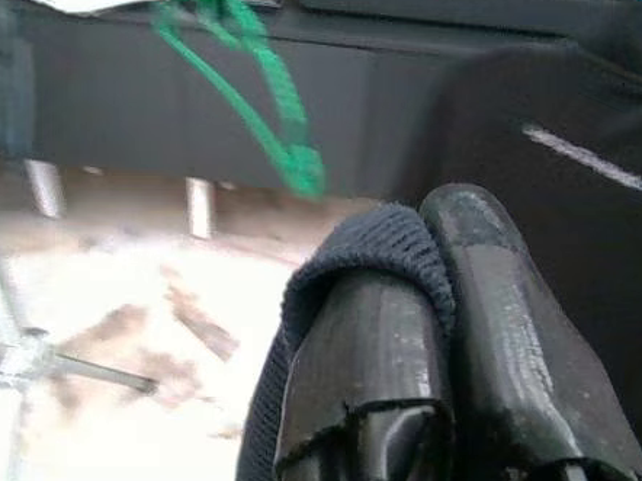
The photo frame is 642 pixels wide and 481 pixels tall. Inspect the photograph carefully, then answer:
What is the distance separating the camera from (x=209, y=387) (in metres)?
1.095

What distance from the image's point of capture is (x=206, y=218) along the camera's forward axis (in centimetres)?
144.4

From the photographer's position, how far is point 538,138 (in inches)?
19.63

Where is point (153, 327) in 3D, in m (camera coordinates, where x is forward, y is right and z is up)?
(1.217, -0.339, -0.177)

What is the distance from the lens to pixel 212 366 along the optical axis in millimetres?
1136

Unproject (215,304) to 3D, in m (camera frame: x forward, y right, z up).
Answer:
(1.285, -0.224, -0.138)

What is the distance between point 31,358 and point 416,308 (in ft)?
2.611

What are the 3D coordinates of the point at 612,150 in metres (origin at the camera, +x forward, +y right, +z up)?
(0.454, 0.228, 0.070)

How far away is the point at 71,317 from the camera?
122.6 centimetres

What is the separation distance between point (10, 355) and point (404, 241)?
0.806 metres

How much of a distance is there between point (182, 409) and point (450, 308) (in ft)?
3.477

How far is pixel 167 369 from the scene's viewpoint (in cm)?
112.2

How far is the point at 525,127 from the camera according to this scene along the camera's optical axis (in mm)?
507

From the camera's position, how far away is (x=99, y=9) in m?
1.097

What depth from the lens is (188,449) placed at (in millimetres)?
985

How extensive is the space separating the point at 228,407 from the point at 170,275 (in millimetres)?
411

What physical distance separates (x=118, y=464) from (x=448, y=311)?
101.6 cm
